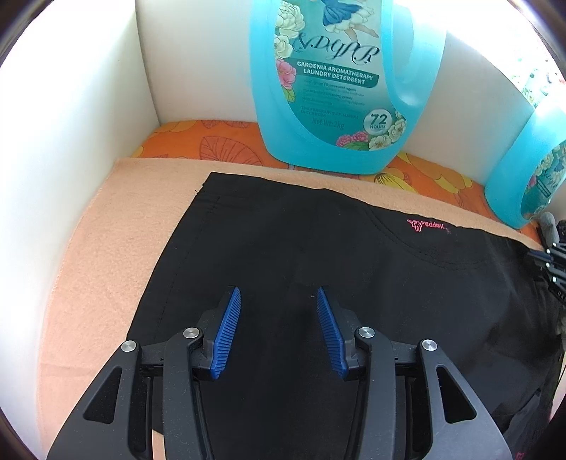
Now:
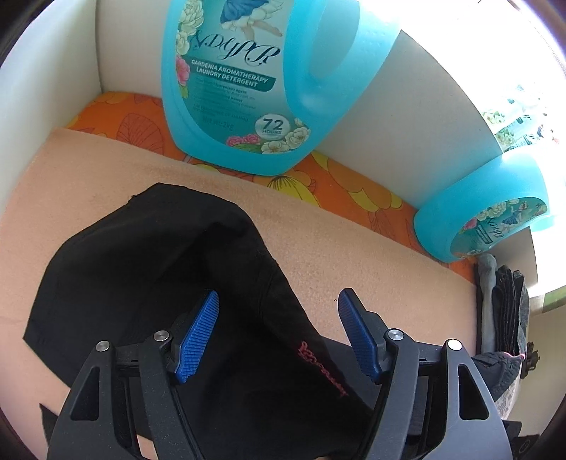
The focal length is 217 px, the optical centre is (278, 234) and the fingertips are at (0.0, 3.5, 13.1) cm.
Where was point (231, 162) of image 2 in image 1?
[339, 163]
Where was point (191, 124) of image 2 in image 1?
[299, 128]
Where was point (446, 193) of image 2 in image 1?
[505, 160]
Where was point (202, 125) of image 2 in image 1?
[311, 128]
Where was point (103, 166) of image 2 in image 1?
[198, 183]
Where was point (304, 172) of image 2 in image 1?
[396, 168]
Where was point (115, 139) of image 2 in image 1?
[200, 159]
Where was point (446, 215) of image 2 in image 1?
[511, 179]
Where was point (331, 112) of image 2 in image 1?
[418, 103]
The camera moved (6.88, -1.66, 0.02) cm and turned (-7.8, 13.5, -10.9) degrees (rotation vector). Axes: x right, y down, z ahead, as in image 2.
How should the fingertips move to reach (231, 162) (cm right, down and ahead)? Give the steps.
Same point in image 1: (339, 163)
Lens distortion: too large to triangulate
Estimated depth: about 18.5 cm
Right of the camera: about -4.3 cm
Down from the camera: about -6.6 cm
Offset = (right, down, depth) - fingertips = (-4.3, -6.6, 18.5) - (0.0, 3.5, 13.1) = (-4.3, -10.1, 5.4) cm
Between the fingers? no
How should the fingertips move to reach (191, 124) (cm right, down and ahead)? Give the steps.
Same point in image 1: (299, 128)
Lens distortion: too large to triangulate
Estimated depth: about 15.0 cm
Right of the camera: about -7.1 cm
Down from the camera: about -9.0 cm
Offset = (right, down, depth) - fingertips = (-7.1, -9.0, 15.0) - (0.0, 3.5, 13.1) = (-7.1, -12.5, 1.9) cm
Between the fingers? no
